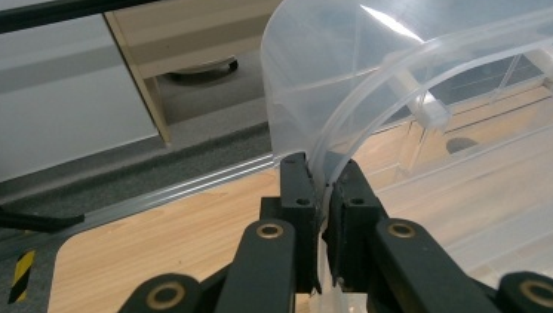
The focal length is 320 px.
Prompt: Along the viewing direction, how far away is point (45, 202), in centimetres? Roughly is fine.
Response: Roughly 129 cm

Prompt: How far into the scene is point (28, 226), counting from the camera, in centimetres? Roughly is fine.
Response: Roughly 110 cm

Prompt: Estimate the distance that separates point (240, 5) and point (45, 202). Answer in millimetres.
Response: Roughly 1100 mm

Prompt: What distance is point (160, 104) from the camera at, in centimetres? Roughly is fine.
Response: Roughly 171 cm

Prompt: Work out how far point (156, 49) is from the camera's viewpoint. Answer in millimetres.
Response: Roughly 1229 mm

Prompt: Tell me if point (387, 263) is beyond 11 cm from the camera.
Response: Nope

